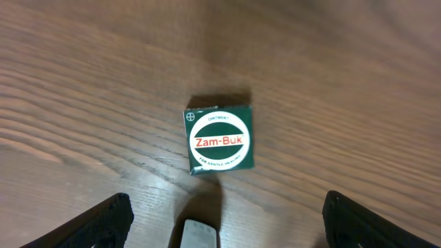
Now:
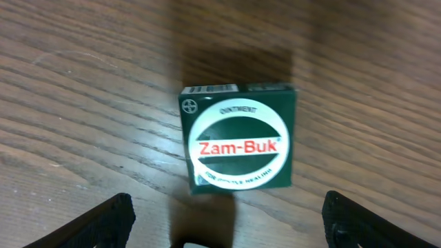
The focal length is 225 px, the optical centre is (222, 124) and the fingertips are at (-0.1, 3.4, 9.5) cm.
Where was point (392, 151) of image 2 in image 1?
[322, 148]
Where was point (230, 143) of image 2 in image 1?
[214, 139]
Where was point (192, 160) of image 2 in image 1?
[191, 150]
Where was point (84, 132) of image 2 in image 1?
[121, 139]
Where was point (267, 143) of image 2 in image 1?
[236, 138]
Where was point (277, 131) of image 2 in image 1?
[241, 130]
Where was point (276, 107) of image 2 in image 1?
[240, 115]
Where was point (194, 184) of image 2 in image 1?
[193, 167]
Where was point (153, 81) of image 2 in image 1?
[168, 106]
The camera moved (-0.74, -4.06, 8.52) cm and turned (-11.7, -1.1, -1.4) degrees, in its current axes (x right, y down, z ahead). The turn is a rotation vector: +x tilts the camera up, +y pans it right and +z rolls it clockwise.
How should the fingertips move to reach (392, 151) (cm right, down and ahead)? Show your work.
In image 1: (322, 148)
Lens distortion: small
Corrected for the turn = (322, 148) rotated by (11.7, 1.1, 1.4) degrees = (327, 104)
Shift in x = 327 - 392 = -65 px
Pixels from centre = 327 - 222 = 105 px
Depth = (focal length × move right - pixels from centre × move ahead) / shift = (225 × (-0.74) - 105 × 8.52) / (-65) = (-166.5 - 894.6) / (-65) = -1061.1 / (-65) = 16.3 cm
Right of the camera ≈ 12.5 cm
Down from the camera ≈ 2.0 cm
Offset = (right, down, depth) - fingertips = (12.5, 2.0, 16.3) - (-0.1, 3.4, 9.5) = (12.6, -1.4, 6.8) cm
Between the fingers? no
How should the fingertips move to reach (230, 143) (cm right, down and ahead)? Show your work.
In image 1: (214, 139)
Lens distortion: small
Corrected for the turn = (214, 139) rotated by (11.7, 1.1, 1.4) degrees = (218, 93)
Shift in y = 93 - 143 = -50 px
Pixels from centre = 93 - 124 = -31 px
Depth = (focal length × move down - pixels from centre × move ahead) / shift = (225 × (-4.06) - (-31) × 8.52) / (-50) = (-913.5 - (-264.12)) / (-50) = -649.38 / (-50) = 13.0 cm
Right of the camera = (x - centre x) × depth / focal length = (230 - 222) × 13.0 / 225 = 0.5 cm
Down from the camera = (y - centre y) × depth / focal length = (143 - 124) × 13.0 / 225 = 1.1 cm
Offset = (right, down, depth) - fingertips = (0.5, 1.1, 13.0) - (-0.1, 3.4, 9.5) = (0.6, -2.3, 3.5) cm
Between the fingers? no
